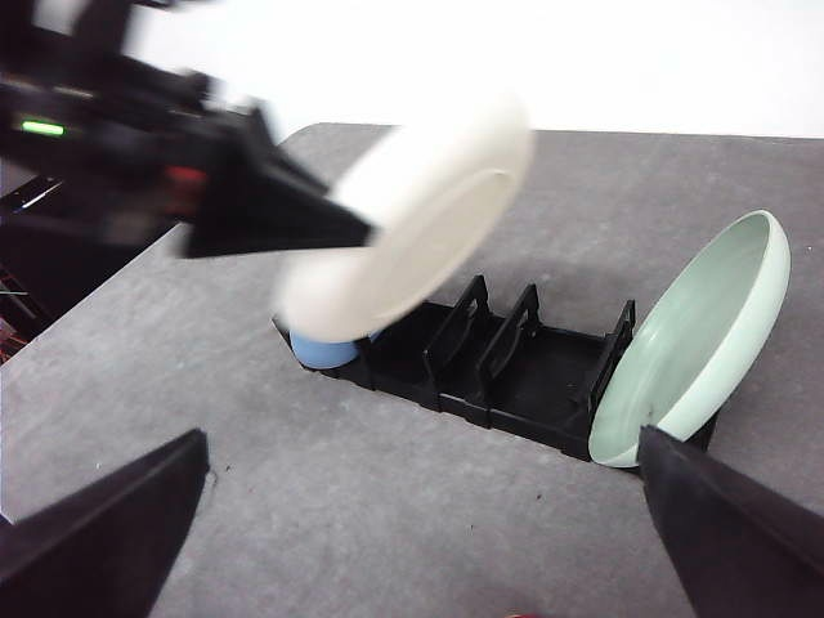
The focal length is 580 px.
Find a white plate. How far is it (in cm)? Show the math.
Location: (419, 219)
Endpoints: (293, 329), (521, 100)
Size in the image = √((521 - 293)² + (329 - 100)²) = 323 px
Physical size ≈ 18.8 cm
Depth = focal length · physical size / size in the image = 580 · 18.8 / 323 = 33.8 cm
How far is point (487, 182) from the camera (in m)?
0.35
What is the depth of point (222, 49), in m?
1.12
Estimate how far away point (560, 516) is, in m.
0.43
